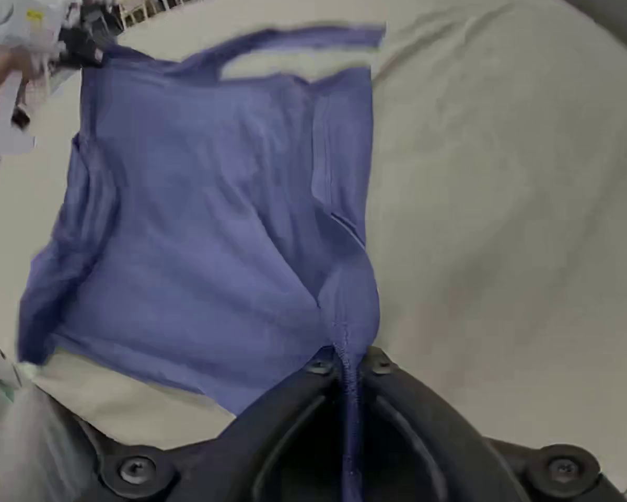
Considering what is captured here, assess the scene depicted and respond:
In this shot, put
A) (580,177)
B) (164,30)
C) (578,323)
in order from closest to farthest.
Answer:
(578,323), (580,177), (164,30)

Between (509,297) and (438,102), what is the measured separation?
0.760 feet

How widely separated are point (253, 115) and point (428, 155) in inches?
6.57

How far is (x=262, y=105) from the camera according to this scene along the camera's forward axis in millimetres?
250

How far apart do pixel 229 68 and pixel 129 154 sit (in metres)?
0.23

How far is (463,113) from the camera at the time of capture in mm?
273

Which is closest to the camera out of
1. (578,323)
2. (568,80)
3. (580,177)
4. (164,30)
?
(578,323)

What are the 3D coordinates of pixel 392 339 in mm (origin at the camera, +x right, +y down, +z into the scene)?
(51, 60, 189)

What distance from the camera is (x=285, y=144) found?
275 millimetres

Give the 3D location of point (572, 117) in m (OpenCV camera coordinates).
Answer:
(0.315, -0.157, 0.241)

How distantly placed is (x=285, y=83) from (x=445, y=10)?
1.552 ft

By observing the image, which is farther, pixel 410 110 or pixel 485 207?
pixel 410 110

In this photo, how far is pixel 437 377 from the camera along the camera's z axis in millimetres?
171

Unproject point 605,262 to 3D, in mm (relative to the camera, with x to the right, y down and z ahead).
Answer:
(242, 18, 167)

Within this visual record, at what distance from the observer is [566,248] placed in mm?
183

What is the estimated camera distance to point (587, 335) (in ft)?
0.49

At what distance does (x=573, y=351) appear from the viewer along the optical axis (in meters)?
0.15

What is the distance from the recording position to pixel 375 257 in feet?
0.72

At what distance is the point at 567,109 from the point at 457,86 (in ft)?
0.50

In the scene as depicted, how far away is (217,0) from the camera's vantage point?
86.9cm

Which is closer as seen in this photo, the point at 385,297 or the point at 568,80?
the point at 385,297

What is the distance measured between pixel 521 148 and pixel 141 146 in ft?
1.49

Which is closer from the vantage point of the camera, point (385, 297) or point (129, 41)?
point (385, 297)
